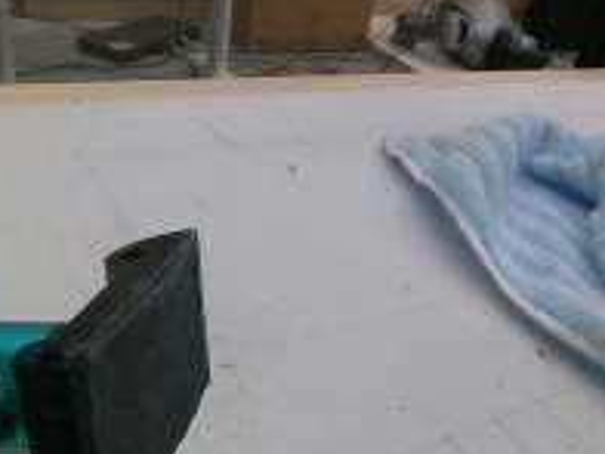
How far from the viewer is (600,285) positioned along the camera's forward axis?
0.28 meters

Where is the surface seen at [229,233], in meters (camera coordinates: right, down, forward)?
(-0.029, 0.003, 0.279)

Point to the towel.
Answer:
[581, 208]

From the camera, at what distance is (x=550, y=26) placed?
2673 millimetres

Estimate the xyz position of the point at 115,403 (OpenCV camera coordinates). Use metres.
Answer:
(-0.020, 0.019, 0.074)

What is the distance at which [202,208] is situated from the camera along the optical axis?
292 mm

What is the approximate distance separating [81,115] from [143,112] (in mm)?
31

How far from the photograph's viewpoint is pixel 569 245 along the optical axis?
0.31 m

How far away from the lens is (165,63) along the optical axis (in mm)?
2133

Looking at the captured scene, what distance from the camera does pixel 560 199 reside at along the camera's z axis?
13.62 inches

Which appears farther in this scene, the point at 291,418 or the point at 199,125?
the point at 199,125

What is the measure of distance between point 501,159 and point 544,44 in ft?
8.62

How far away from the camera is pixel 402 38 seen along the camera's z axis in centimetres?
257.0

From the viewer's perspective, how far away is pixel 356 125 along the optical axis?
40.4cm

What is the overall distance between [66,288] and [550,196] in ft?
0.80

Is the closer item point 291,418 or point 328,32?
point 291,418

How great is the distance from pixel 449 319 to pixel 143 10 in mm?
2239

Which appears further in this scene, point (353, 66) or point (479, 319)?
point (353, 66)
